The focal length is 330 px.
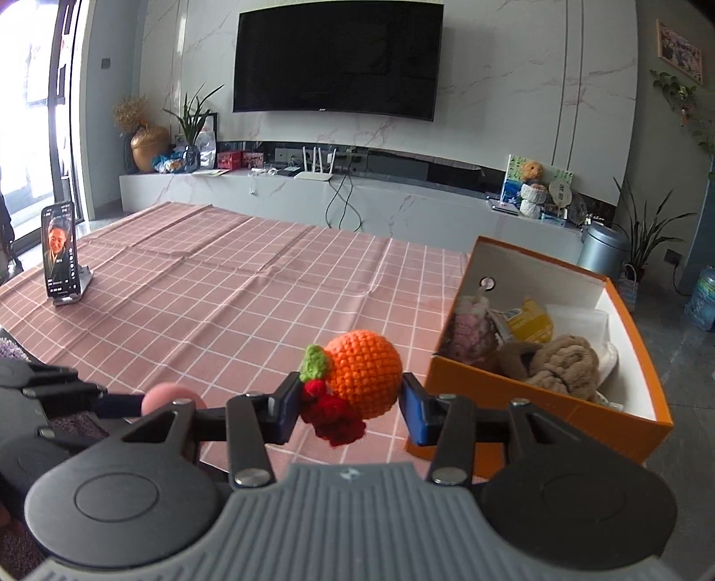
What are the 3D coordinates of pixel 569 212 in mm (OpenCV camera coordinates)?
(1180, -481, 1495)

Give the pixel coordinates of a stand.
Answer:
[84,281]

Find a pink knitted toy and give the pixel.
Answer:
[474,334]

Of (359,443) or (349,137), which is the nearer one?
(359,443)

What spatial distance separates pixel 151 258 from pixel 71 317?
21.7 centimetres

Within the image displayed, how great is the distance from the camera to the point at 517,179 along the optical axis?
156.7 cm

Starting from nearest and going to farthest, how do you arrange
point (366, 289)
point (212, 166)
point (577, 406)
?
point (577, 406), point (366, 289), point (212, 166)

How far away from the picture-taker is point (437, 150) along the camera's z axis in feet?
5.44

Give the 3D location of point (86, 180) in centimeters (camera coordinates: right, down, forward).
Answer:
(-205.9, -92.8, 183.9)

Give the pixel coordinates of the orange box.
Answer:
[539, 400]

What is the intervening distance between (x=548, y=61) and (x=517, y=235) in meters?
1.02

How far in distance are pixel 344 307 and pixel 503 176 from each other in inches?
62.74

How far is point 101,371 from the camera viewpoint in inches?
12.20

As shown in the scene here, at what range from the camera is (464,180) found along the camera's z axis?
1.71m

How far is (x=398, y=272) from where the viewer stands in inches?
22.99

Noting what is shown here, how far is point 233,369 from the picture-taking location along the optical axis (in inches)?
13.74

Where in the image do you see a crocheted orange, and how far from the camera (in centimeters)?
(364, 372), 12.2 centimeters

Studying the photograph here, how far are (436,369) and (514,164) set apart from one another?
5.690 ft

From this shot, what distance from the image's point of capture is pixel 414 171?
5.763 feet

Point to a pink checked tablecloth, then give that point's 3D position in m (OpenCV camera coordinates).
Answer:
(224, 286), at (-0.202, -0.022, 0.498)

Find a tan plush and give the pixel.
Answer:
[565,364]

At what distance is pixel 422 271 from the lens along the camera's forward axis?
1.952 feet

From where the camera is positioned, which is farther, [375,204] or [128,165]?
[128,165]
